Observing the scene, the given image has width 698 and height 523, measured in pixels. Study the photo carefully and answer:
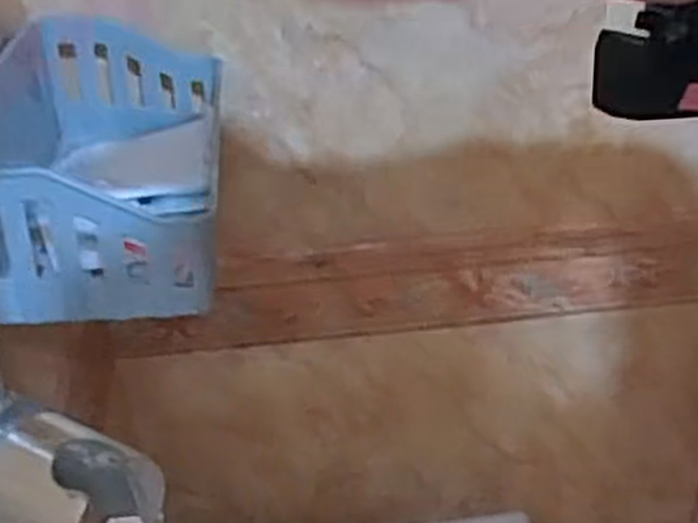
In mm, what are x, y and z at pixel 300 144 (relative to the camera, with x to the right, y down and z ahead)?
(-37, -91, 749)

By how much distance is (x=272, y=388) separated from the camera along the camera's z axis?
86.7 cm

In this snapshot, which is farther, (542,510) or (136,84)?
(542,510)

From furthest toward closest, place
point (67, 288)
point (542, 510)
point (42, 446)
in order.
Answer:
1. point (542, 510)
2. point (67, 288)
3. point (42, 446)

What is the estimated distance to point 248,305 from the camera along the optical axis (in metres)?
0.818

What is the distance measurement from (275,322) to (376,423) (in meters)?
0.148

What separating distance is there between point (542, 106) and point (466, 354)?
0.790ft

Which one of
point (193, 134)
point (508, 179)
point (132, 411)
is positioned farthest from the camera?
point (132, 411)

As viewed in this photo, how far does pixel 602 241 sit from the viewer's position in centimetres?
82.5

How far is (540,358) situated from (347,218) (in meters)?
0.235

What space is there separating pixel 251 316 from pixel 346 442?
0.556 feet

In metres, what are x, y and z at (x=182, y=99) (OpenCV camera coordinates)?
(-0.119, -0.115, 0.689)

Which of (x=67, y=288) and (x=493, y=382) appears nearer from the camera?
(x=67, y=288)

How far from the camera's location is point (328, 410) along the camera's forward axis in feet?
2.902

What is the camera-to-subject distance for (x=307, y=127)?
74.1 centimetres

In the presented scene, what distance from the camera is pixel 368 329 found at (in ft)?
2.776

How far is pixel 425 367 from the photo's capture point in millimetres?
871

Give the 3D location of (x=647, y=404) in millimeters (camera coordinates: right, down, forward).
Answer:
(289, 139, 917)

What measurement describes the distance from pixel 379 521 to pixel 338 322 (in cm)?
24.3

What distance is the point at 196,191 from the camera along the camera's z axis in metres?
0.592

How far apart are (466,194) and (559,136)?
0.288ft

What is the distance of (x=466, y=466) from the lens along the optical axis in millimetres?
934

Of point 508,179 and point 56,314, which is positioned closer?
point 56,314
